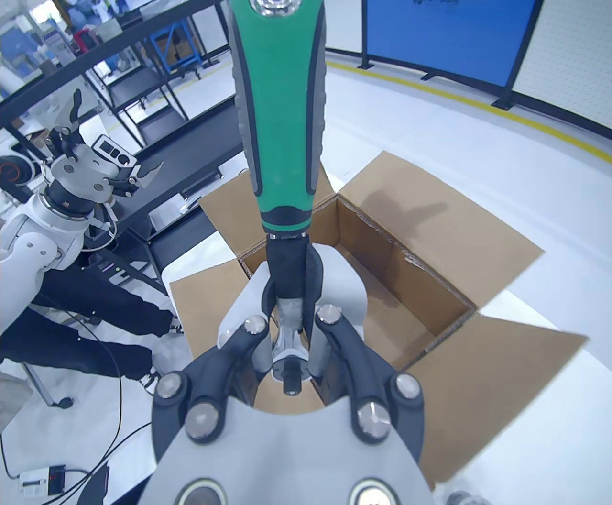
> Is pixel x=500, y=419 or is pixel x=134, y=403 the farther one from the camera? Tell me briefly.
Pixel x=134, y=403, it's more distant.
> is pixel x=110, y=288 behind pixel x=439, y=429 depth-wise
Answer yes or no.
Yes.
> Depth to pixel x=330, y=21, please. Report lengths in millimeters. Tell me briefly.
Roughly 2441 mm from the viewpoint.
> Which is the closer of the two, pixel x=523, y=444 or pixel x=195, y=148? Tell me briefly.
Pixel x=523, y=444, I think.
